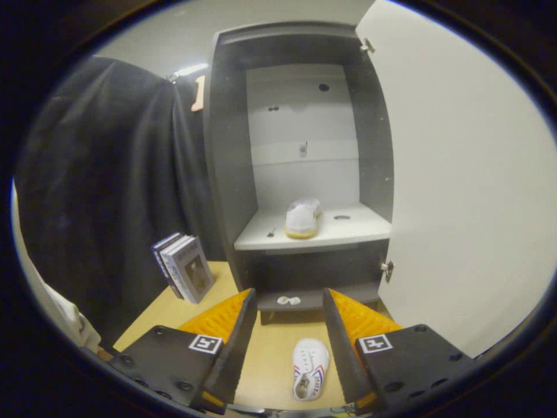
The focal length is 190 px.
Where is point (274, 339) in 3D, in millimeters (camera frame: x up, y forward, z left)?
(-404, 402, 22)

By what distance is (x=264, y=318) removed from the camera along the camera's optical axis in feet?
1.576

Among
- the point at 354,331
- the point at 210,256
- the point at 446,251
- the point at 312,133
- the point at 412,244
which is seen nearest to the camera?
the point at 354,331

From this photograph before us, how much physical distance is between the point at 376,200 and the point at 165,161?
0.966 meters

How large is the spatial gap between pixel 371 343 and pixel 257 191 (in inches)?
23.20

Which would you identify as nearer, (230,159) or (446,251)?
(446,251)

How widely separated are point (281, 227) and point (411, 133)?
35.6 cm

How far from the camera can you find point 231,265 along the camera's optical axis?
37.9 centimetres

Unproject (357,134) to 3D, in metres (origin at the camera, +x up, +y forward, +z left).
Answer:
(0.278, 0.529, -0.247)

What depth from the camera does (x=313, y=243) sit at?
1.149 ft

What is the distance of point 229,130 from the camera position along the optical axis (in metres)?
0.395

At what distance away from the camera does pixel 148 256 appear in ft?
2.203

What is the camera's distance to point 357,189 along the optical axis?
58.2 centimetres

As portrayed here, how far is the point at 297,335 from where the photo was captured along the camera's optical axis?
1.340 ft

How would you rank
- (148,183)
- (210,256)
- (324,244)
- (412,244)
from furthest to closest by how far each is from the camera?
(210,256) → (148,183) → (324,244) → (412,244)

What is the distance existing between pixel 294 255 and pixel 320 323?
28.3cm

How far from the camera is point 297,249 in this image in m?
0.650

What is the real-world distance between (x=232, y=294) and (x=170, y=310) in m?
0.263

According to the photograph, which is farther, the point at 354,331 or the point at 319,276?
the point at 319,276

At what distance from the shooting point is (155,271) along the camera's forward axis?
68.5 cm

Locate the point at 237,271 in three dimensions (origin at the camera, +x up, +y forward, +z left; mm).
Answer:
(-152, 381, 91)

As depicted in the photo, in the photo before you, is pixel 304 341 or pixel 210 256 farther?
pixel 210 256

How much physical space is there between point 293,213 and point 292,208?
0.024 m
